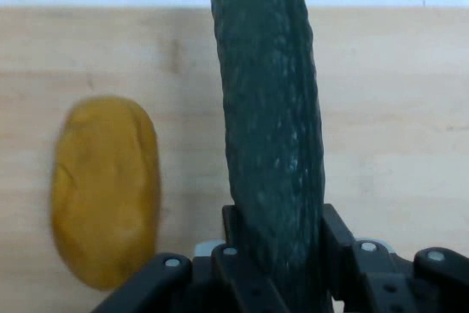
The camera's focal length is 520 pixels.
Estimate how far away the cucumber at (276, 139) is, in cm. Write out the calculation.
True size ≈ 3.2 cm
Edges: (225, 145), (321, 135)
Size in the image = √((321 − 225)² + (145 − 135)²) = 97 px
Distance = focal length × true size / size in the image = 520 × 3.2 / 97 = 17.2 cm
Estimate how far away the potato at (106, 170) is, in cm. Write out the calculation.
True size ≈ 9.2 cm
Edges: (100, 290), (111, 96)
Size in the image = √((111 − 100)² + (290 − 96)²) = 194 px
Distance = focal length × true size / size in the image = 520 × 9.2 / 194 = 24.7 cm
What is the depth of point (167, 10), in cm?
31.4
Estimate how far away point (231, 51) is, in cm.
17.5
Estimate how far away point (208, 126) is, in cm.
29.2
